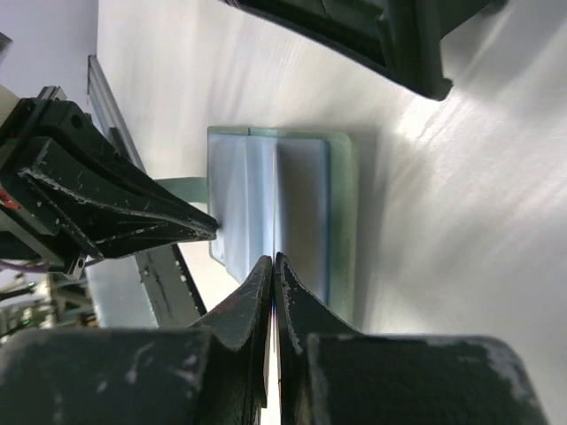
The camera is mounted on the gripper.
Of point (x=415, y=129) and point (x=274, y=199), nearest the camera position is point (x=415, y=129).
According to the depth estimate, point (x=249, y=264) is twenty-two centimetres from the camera.
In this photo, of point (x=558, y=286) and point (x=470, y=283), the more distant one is point (x=470, y=283).
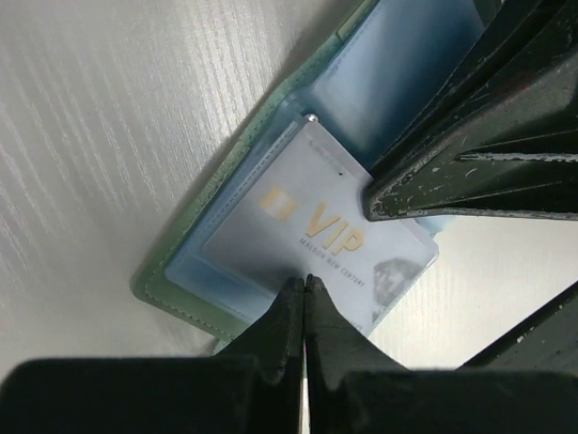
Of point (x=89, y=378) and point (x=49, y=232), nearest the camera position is point (x=89, y=378).
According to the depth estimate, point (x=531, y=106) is twelve centimetres from the camera.
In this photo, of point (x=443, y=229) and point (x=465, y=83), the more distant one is point (x=443, y=229).
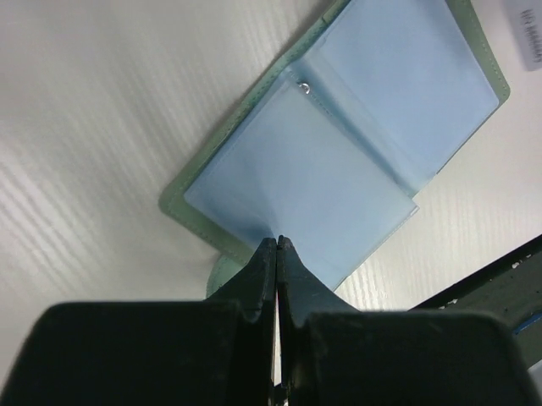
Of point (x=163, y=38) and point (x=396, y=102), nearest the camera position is point (x=163, y=38).
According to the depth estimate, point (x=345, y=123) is fourteen centimetres from the camera.
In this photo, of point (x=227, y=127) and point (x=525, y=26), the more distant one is point (x=525, y=26).
